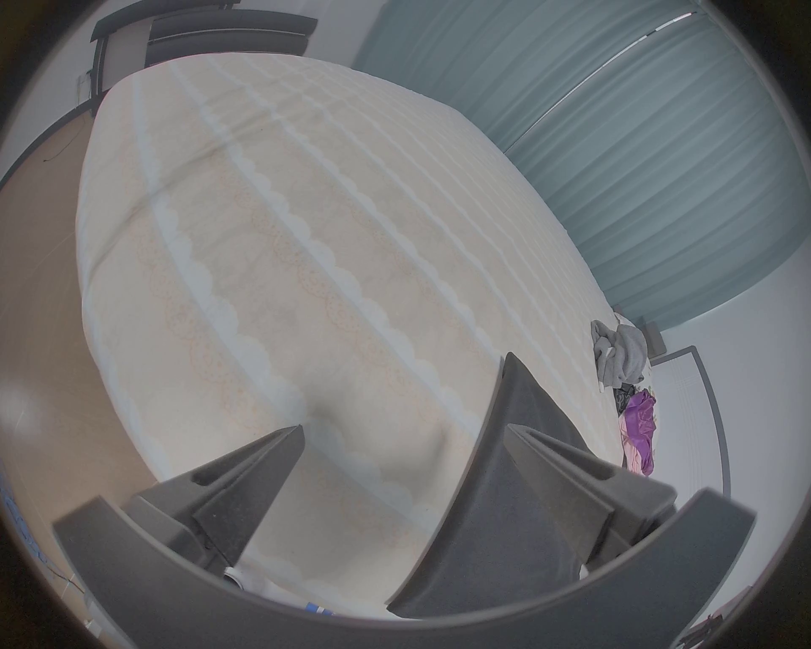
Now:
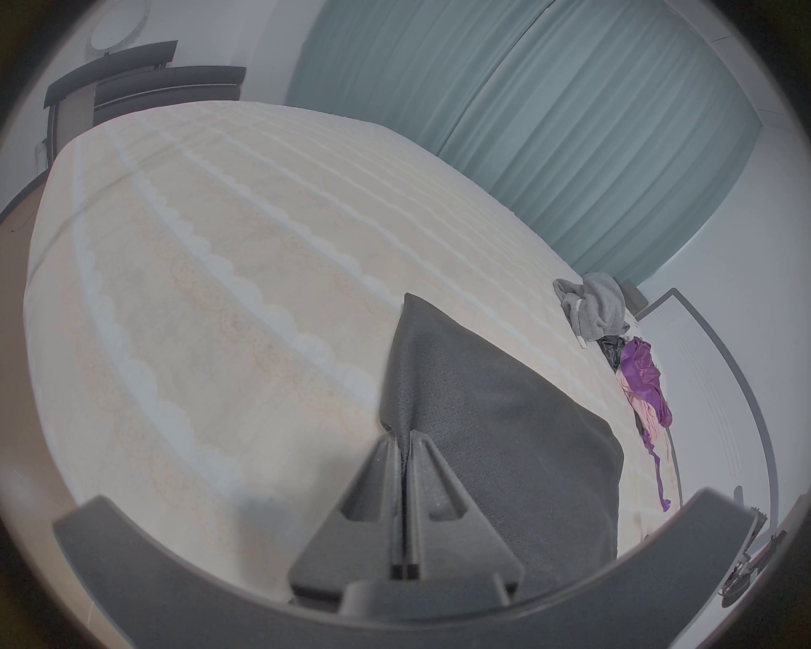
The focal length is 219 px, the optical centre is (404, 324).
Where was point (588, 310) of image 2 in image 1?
[615, 361]
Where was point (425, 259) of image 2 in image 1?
[512, 306]
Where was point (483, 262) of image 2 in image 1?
[547, 305]
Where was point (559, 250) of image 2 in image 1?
[598, 276]
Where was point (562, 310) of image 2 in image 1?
[593, 354]
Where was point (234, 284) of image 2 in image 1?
[390, 335]
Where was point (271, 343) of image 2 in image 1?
[425, 396]
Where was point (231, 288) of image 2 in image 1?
[389, 339]
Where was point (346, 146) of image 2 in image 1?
[438, 145]
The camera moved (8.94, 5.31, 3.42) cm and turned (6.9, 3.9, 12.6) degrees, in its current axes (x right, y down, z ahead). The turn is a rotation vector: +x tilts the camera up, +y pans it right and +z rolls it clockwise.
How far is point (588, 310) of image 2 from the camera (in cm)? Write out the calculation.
In image 1: (615, 361)
Lens distortion: too large to triangulate
Estimated depth ≈ 34.5 cm
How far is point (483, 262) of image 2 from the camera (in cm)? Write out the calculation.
In image 1: (547, 305)
Lens distortion: too large to triangulate
Estimated depth ≈ 31.5 cm
